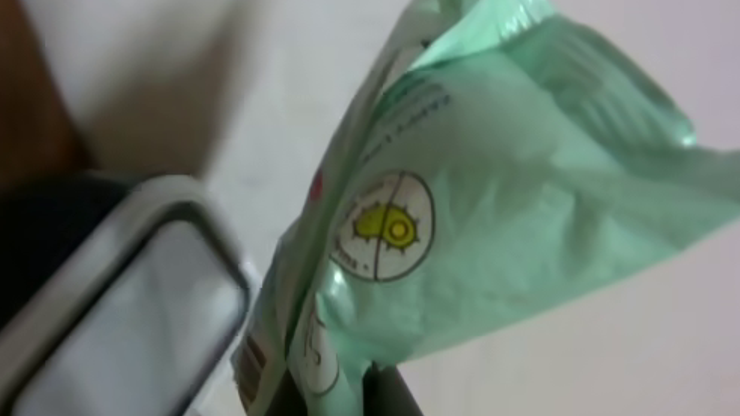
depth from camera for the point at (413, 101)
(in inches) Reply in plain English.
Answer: The point at (413, 101) sits 3.6 inches from the camera.
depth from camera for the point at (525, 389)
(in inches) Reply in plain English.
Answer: The point at (525, 389) sits 10.3 inches from the camera.
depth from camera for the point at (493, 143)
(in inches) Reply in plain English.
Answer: The point at (493, 143) sits 3.2 inches from the camera.
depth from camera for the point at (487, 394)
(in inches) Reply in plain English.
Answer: The point at (487, 394) sits 10.5 inches from the camera.
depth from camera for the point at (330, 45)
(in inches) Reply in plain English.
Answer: The point at (330, 45) sits 7.5 inches from the camera.
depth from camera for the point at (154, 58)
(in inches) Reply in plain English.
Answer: The point at (154, 58) sits 7.9 inches from the camera.
